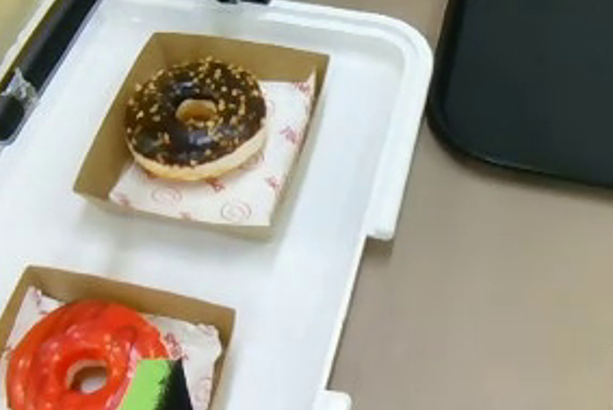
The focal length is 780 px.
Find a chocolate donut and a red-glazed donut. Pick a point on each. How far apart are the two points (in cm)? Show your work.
Chocolate donut: at (198, 118), depth ~ 49.3 cm
Red-glazed donut: at (87, 335), depth ~ 39.5 cm
Difference across the image ~ 12.8 cm
Depth difference = 49.3 - 39.5 = 9.8 cm
Total distance = sqrt(difference across the image**2 + depth difference**2) = sqrt(12.8**2 + 9.8**2) = 16.1 cm
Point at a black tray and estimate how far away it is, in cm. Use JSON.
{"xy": [607, 50], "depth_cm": 58.0}
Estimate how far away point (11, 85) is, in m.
0.28
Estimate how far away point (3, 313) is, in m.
0.42
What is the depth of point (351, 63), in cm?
55.7
